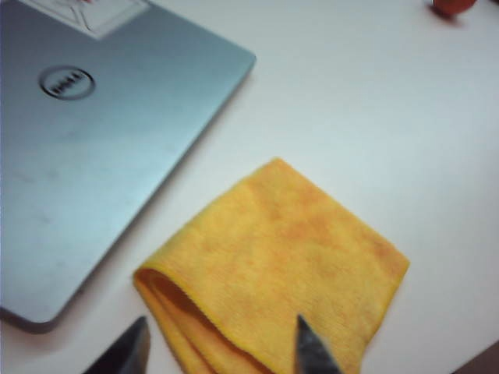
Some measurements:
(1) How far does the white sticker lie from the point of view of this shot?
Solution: Around 34.8 centimeters.
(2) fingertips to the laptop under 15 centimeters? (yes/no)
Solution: No.
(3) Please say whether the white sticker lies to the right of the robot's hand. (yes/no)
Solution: No.
